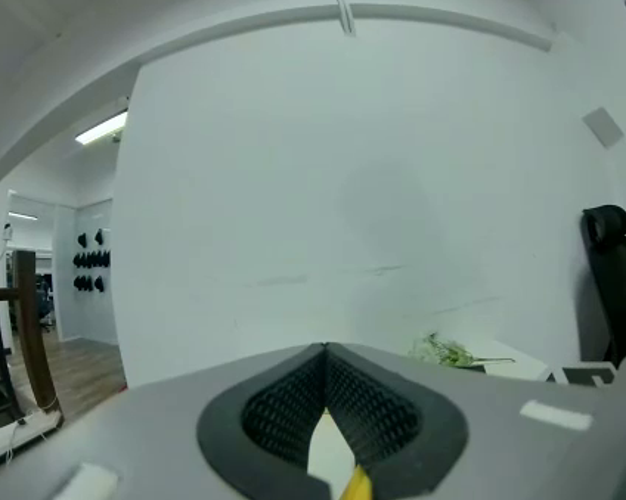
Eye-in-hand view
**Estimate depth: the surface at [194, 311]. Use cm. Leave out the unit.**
66.8

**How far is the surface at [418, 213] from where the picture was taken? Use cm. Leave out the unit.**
62.1

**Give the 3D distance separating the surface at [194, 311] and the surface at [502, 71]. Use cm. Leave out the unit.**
156.4

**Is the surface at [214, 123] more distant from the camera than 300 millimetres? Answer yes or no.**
Yes

